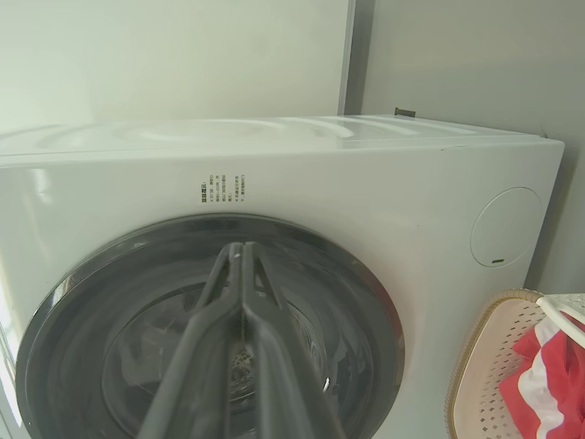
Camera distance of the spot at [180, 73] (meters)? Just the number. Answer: 0.874
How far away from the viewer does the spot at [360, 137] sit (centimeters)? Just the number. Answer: 48.0
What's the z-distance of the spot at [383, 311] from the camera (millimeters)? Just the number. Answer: 440
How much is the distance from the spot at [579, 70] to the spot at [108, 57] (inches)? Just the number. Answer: 35.2
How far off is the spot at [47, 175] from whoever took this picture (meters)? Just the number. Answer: 0.329
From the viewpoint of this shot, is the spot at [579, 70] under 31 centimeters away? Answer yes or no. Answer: No
